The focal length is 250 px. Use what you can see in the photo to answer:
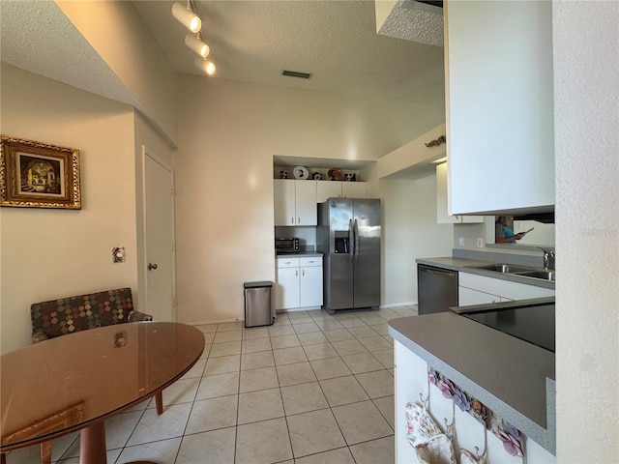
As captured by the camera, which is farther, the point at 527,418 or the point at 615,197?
the point at 527,418

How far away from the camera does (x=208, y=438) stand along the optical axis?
1562mm

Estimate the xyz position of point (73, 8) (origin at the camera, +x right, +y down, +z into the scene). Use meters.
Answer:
(-1.33, -1.26, 1.40)

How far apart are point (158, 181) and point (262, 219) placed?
1382mm

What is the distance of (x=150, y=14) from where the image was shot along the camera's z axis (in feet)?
7.60

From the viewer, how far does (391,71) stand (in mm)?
3328

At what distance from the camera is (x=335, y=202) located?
12.2 ft

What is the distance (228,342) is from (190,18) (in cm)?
317

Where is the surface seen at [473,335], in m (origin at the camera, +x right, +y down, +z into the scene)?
(0.61, 0.39, 0.93)

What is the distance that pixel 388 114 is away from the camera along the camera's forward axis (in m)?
4.10

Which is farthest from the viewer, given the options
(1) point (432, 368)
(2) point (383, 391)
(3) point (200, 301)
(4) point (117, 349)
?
(3) point (200, 301)

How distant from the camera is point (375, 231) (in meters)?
3.90

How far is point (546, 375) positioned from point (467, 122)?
76cm

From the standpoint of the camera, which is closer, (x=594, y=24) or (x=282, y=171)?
(x=594, y=24)

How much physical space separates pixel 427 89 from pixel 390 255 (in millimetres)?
2618

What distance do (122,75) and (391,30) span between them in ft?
6.33

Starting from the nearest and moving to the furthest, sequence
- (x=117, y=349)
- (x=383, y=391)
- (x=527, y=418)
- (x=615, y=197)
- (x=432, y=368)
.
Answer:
(x=615, y=197)
(x=527, y=418)
(x=432, y=368)
(x=117, y=349)
(x=383, y=391)

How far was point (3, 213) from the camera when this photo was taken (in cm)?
163

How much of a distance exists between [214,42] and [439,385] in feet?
11.7

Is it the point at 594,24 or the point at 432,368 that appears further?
the point at 432,368

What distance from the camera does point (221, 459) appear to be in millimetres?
1420

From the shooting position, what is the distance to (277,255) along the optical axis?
3.82 metres

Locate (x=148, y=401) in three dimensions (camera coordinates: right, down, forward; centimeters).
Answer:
(-124, 131, 191)
